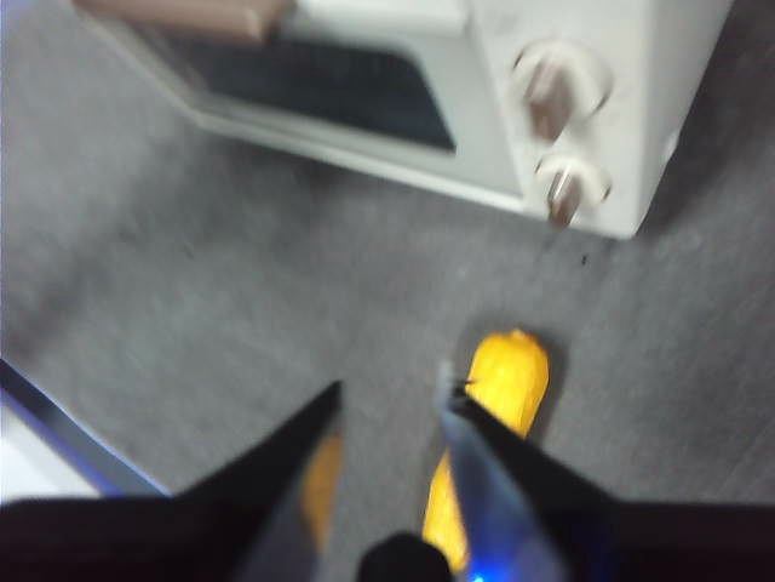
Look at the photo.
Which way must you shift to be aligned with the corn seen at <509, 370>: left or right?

right

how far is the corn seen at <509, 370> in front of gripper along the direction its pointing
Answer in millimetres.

146

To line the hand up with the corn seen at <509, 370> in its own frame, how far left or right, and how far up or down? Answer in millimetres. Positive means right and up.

[62, -77]

